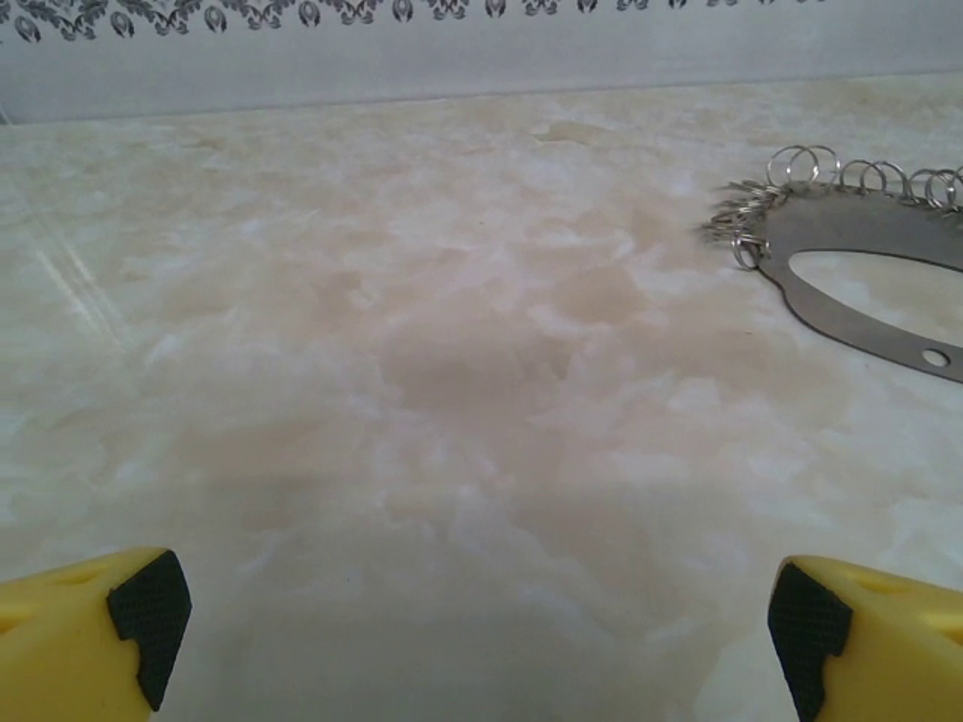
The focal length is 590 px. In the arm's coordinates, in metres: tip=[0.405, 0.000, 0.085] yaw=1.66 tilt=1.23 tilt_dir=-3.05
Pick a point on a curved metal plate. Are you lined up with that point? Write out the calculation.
Curved metal plate: at (861, 224)
Where the gripper would land if lowered vertically: (476, 710)
Gap right in the picture ≈ 0.180 m
Gap up in the picture ≈ 0.200 m
Picture right, in the arm's axes = (cos(yaw), sin(yaw)) = (cos(1.66), sin(1.66)) = (-0.089, 0.996)
Picture up, in the arm's axes = (-sin(yaw), cos(yaw)) = (-0.996, -0.089)
Move = gap right * picture right + gap up * picture up = 0.180 * (-0.089, 0.996) + 0.200 * (-0.996, -0.089) = (-0.215, 0.161) m
Target = tip + move = (0.405, 0.000) + (-0.215, 0.161) = (0.190, 0.161) m
Length of the move = sqrt((-0.215)^2 + 0.161^2) = 0.269 m
Lined up (within 0.02 m)? 0.269 >= 0.02, so no
